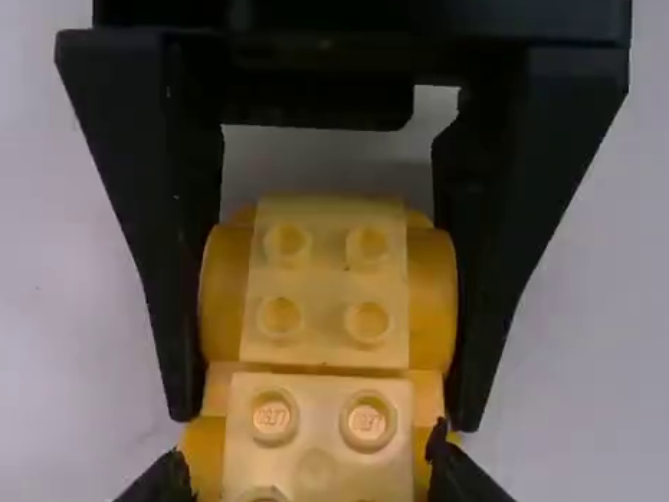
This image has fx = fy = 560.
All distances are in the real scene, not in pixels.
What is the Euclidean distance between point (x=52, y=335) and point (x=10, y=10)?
About 14.3 centimeters
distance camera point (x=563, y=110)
About 9.6 centimeters
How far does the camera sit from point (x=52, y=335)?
About 14.7 centimeters
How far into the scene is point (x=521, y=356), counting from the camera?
About 14.5 centimeters
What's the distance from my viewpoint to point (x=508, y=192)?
About 10.1 centimeters
